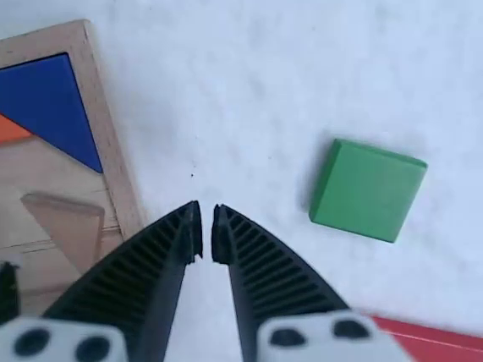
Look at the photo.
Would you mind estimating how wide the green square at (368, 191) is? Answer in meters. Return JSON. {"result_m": 0.037}
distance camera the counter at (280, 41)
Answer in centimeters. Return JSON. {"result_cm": 14.5}
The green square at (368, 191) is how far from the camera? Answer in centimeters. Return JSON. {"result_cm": 15.1}
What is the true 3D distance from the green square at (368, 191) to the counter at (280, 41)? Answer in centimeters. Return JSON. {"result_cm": 6.8}
